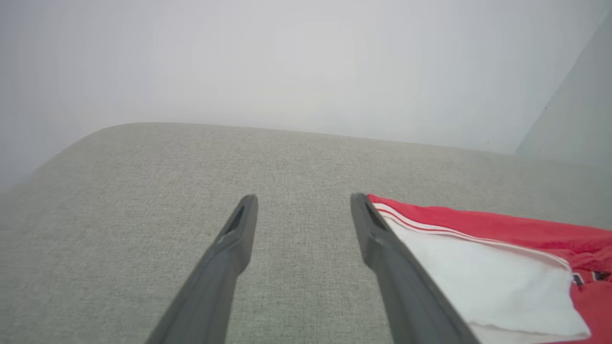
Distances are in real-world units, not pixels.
What distance is there between pixel (x=520, y=65) and pixel (x=309, y=236)? A rough figure will do. Reply in plain English.
Close to 69cm.
Relative to pixel (x=45, y=252), how far back does pixel (x=167, y=99) sit? A rough figure will do. Reply in plain English.
35cm farther.
Of pixel (x=395, y=100) and pixel (x=215, y=174), which lies nearer to the camera? Reply in plain English.
It looks like pixel (x=215, y=174) is nearer.
Please tell me the depth of pixel (x=520, y=65) as seen from the camera. A rough figure will do. Reply in plain English.
That's 55cm.
Measured from the camera, is pixel (x=354, y=180) farther than pixel (x=309, y=236)? Answer yes or no.
yes
